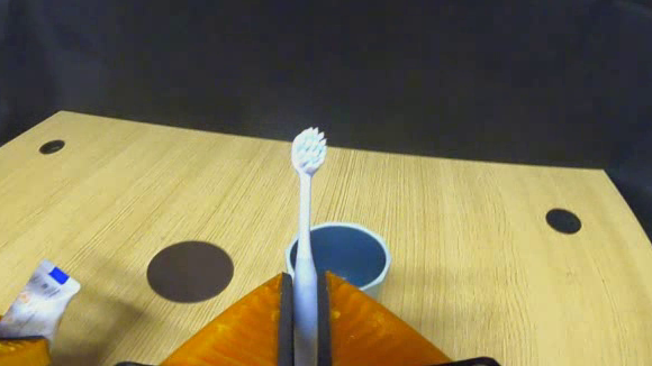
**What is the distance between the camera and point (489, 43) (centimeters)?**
36.6 cm

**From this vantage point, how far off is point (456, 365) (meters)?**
0.077 m

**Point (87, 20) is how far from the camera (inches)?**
17.4 in

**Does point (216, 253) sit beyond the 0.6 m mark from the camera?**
no

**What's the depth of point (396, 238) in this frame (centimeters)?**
42.3 cm

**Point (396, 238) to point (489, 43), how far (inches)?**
11.3 in

